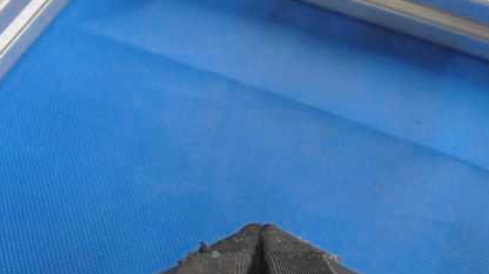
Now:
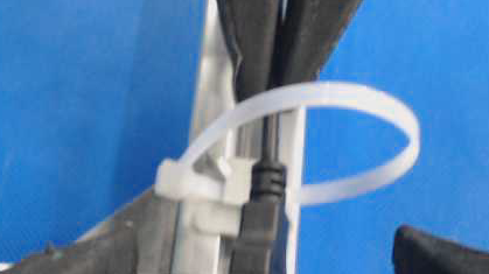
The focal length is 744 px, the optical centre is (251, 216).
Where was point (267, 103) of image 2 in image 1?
out of view
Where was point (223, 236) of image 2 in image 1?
out of view
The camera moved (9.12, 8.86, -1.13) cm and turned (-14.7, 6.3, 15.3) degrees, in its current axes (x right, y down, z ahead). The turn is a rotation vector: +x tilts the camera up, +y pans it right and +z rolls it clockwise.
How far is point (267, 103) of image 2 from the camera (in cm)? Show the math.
Same point in image 1: out of view, so can't triangulate
Depth ≈ 13.3 cm
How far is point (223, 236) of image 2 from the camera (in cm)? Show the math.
Same point in image 1: out of view, so can't triangulate
Depth ≈ 17.8 cm
